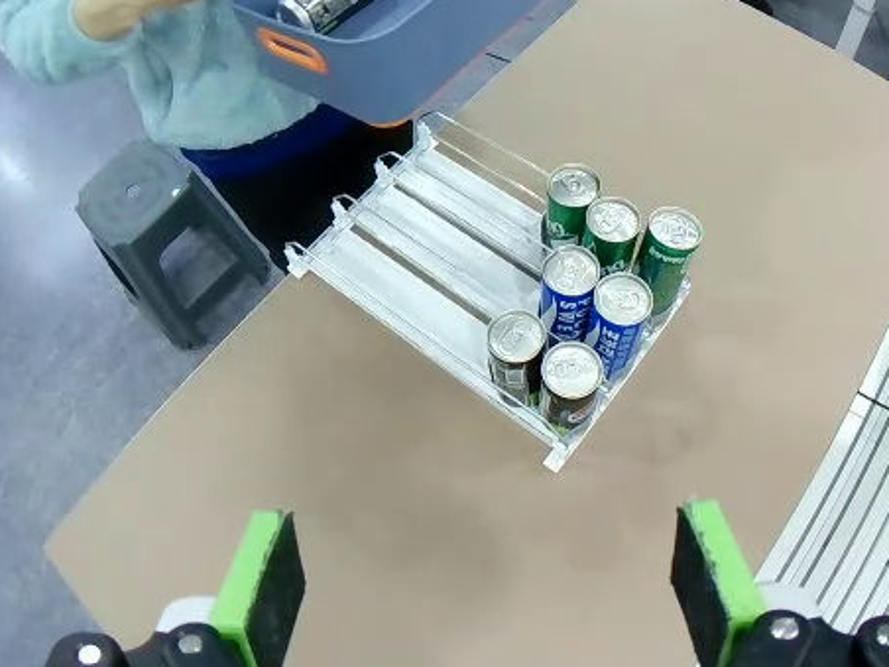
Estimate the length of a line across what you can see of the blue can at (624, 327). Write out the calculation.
Real size ~ 4.4 cm
Endpoints: (593, 322), (644, 331)
Apparent size = sqrt((644 - 593)**2 + (331 - 322)**2) = 52 px
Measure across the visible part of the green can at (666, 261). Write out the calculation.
Real size ~ 4.9 cm
Endpoints: (640, 250), (687, 271)
Apparent size = sqrt((687 - 640)**2 + (271 - 250)**2) = 51 px
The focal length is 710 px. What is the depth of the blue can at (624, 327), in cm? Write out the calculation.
Distance from the camera = focal length * real size / apparent size = 710 * 4.4 / 52 = 60.1 cm
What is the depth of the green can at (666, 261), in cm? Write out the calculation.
Distance from the camera = focal length * real size / apparent size = 710 * 4.9 / 51 = 68.2 cm
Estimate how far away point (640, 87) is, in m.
0.91
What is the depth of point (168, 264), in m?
1.84
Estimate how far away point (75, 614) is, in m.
1.41
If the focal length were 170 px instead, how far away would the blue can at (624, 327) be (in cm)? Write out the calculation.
Distance from the camera = focal length * real size / apparent size = 170 * 4.4 / 52 = 14.4 cm
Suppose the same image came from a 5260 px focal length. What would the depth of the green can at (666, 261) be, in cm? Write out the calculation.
Distance from the camera = focal length * real size / apparent size = 5260 * 4.9 / 51 = 505.4 cm
